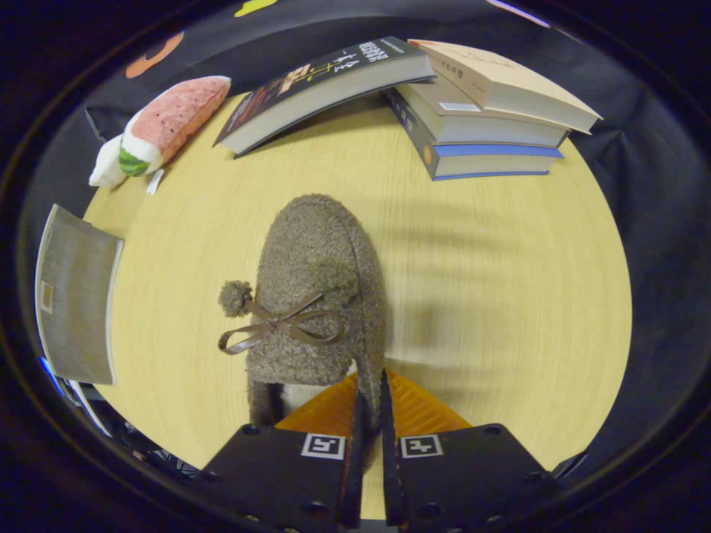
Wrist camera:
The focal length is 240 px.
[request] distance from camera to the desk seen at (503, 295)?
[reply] 6.5 inches
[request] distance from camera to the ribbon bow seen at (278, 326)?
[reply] 4.7 inches
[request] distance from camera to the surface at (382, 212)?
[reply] 7.9 inches
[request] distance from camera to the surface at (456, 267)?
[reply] 7.0 inches
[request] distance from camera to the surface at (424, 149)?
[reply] 7.8 inches
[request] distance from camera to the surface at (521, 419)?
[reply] 4.8 inches
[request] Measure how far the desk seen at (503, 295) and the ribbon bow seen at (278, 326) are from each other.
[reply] 6.6 inches
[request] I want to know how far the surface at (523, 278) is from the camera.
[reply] 6.6 inches
